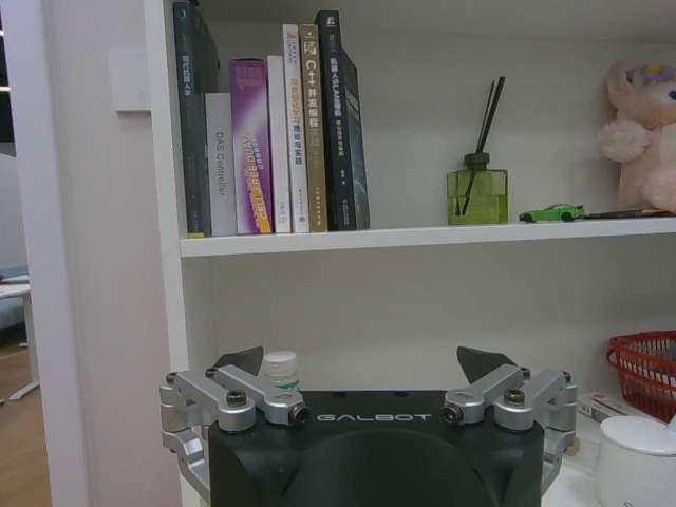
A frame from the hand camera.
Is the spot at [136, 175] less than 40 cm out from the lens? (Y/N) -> N.
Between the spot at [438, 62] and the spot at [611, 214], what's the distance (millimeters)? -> 388
